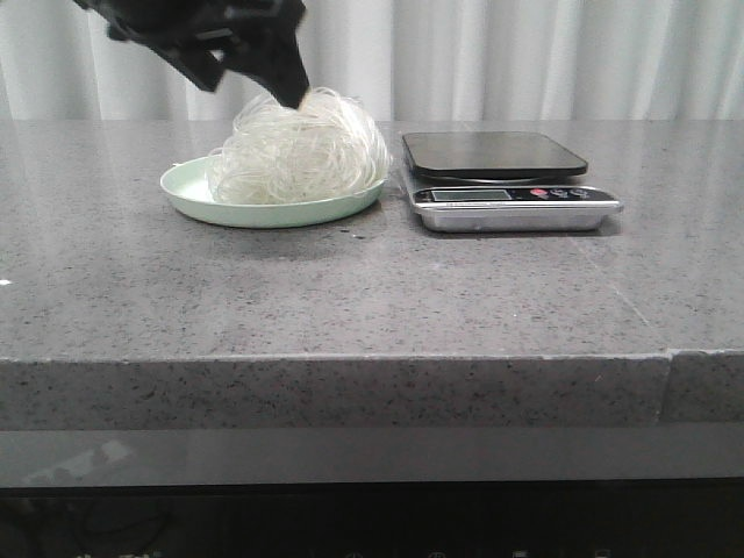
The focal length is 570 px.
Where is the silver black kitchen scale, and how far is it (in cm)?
(498, 181), 43.2 cm
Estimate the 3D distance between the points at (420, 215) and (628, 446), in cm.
18.9
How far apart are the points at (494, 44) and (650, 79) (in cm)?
22.9
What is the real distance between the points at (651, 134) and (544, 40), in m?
0.21
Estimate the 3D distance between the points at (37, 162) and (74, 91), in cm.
12.6
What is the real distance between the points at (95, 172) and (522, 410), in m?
0.90
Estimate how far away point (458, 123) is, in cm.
84.7
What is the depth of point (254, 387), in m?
0.26
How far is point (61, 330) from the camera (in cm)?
28.3
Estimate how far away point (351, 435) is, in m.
0.30
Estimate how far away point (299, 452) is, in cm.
30.1
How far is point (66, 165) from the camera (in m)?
0.89
